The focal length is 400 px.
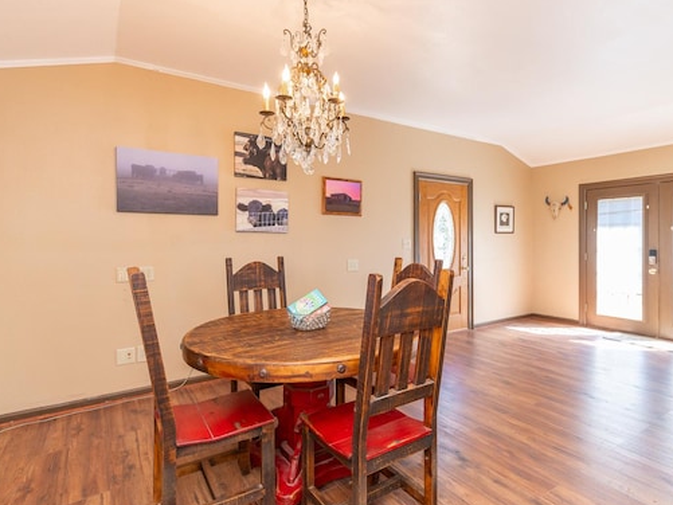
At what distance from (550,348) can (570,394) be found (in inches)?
53.2

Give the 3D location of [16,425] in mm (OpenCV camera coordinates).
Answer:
(-2080, 1131, 2822)

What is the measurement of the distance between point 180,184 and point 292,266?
1196mm

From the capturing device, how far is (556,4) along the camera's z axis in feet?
7.20

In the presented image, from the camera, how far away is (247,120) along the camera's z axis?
11.9 feet

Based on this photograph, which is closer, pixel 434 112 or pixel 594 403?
pixel 594 403

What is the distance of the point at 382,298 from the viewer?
139 cm

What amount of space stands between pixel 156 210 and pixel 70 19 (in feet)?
4.28

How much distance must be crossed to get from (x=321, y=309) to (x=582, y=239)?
481 centimetres

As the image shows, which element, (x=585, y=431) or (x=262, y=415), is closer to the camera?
(x=262, y=415)

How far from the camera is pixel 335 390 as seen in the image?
8.93 feet

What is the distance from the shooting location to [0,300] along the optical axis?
285 cm

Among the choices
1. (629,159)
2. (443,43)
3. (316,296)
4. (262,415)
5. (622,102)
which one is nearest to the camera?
(262,415)

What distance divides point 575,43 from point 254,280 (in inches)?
108

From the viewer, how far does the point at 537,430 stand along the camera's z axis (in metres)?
2.48

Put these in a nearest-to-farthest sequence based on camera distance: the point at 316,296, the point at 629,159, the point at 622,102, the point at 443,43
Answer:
the point at 316,296 < the point at 443,43 < the point at 622,102 < the point at 629,159

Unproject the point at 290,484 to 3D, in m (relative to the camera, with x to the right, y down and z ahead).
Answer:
(-0.20, 1.07, 1.88)

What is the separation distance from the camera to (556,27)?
243 centimetres

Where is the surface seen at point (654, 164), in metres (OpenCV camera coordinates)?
(3.92, -1.08, 4.59)

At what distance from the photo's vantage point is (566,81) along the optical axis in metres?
3.29

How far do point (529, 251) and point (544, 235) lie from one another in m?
0.32

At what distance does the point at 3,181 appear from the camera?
2836 mm

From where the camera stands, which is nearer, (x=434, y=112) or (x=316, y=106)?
(x=316, y=106)
